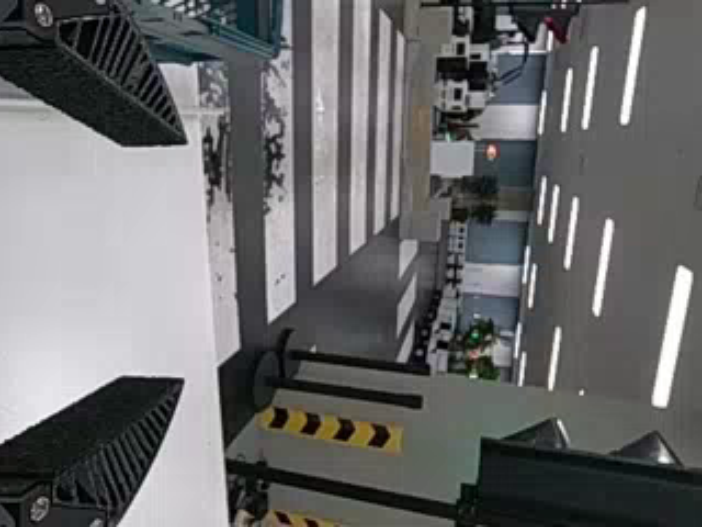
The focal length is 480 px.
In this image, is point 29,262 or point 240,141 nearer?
point 29,262

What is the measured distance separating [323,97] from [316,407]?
2007 mm

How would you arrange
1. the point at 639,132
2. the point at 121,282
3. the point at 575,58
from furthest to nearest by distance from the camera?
1. the point at 575,58
2. the point at 639,132
3. the point at 121,282

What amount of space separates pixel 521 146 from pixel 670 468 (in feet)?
41.633

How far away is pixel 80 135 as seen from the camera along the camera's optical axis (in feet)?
1.407

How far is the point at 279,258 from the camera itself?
275.0cm

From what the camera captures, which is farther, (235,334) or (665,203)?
(665,203)

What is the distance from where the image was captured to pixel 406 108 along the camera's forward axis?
20.912 ft

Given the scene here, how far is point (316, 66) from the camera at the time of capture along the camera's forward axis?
9.992 feet

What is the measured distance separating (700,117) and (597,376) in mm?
3333

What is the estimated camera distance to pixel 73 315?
43.8 centimetres

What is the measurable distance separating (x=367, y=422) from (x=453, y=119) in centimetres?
832.4

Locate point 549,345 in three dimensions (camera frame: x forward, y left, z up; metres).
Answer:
(9.131, -3.819, -1.584)

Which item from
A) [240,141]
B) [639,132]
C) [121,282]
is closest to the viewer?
[121,282]

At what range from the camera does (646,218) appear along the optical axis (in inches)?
183.51

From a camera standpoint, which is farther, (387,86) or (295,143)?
(387,86)

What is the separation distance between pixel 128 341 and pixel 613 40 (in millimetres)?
7689

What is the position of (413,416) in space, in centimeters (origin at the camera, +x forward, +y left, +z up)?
(267.7, -35.2, -85.9)

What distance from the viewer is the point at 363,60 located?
410.8 cm

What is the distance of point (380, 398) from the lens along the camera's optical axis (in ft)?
7.927

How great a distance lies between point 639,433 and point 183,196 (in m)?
2.786

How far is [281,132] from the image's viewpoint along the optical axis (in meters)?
2.626

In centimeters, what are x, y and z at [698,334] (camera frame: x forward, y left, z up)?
(338.0, -249.2, -51.2)
